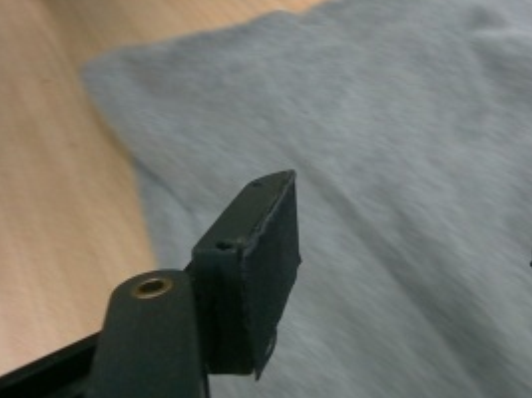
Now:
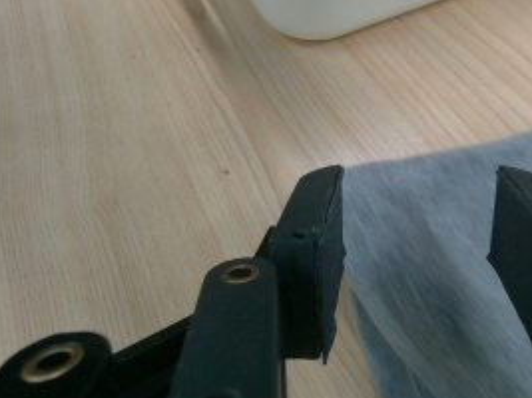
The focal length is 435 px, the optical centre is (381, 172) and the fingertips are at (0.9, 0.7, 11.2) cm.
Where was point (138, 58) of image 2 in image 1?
out of view
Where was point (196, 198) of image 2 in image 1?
[22, 101]
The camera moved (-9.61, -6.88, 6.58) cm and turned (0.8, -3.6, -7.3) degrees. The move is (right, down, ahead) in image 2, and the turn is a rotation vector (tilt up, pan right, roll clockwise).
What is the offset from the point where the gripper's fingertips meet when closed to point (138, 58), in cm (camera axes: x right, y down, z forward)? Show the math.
Same point in image 1: out of view, so can't triangulate
Estimated depth ≈ 22.4 cm
Right of the camera = (x - centre x) × depth / focal length = (138 - 381) × 22.4 / 435 = -12.5 cm
Down from the camera = (y - centre y) × depth / focal length = (58 - 172) × 22.4 / 435 = -5.9 cm
Offset = (right, down, depth) - fingertips = (-12.5, -5.9, 22.4) - (0.9, 0.7, 11.2) = (-13.4, -6.6, 11.2) cm
Would closing now pinch that exact spot? no
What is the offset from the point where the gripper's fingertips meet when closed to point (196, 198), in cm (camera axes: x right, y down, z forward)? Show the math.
Same point in image 1: (22, 101)
Lens distortion: small
Without the rotation = (22, 101) rotated by (-0.8, 3.6, 7.3) degrees = (77, 69)
Disparity in y = 69 - 198 = -129 px
Pixels from centre = 69 - 172 = -103 px
Depth = (focal length × move down - pixels from centre × move ahead) / disparity = (435 × (-6.88) - (-103) × 6.58) / (-129) = (-2992.8 - (-677.74)) / (-129) = -2315.06 / (-129) = 17.9 cm
Right of the camera = (x - centre x) × depth / focal length = (196 - 381) × 17.9 / 435 = -7.6 cm
Down from the camera = (y - centre y) × depth / focal length = (198 - 172) × 17.9 / 435 = 1.1 cm
Offset = (right, down, depth) - fingertips = (-7.6, 1.1, 17.9) - (0.9, 0.7, 11.2) = (-8.5, 0.4, 6.7) cm
Would closing now pinch that exact spot? no
